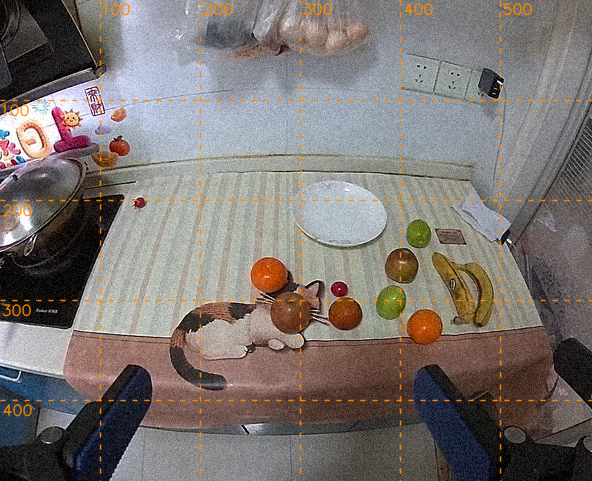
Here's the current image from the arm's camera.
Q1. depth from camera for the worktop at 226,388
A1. 45cm

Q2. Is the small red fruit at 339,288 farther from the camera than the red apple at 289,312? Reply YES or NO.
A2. YES

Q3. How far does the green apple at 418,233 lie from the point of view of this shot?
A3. 64cm

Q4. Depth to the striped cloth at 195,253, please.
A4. 64cm

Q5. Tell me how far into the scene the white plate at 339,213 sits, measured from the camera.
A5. 72cm

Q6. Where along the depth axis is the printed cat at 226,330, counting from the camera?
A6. 52cm

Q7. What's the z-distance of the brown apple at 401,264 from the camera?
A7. 57cm

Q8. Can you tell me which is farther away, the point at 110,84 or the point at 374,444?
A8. the point at 374,444

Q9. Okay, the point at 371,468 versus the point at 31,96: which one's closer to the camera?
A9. the point at 31,96

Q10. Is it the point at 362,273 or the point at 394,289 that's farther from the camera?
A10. the point at 362,273

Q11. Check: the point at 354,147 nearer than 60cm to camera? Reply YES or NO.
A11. NO

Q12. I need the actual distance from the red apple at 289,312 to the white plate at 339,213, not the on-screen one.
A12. 31cm

